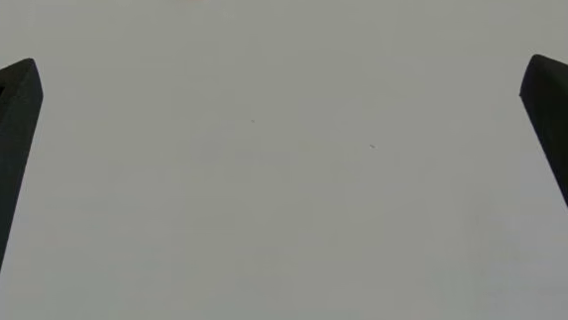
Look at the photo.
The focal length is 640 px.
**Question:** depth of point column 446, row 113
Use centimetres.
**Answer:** 44.0 centimetres

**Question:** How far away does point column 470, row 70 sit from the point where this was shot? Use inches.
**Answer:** 18.4 inches

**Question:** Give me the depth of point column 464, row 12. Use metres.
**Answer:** 0.511 metres

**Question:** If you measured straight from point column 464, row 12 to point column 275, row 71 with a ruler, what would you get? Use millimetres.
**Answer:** 167 millimetres

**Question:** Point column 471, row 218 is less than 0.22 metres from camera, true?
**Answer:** No

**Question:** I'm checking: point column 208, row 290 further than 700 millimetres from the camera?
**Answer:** No

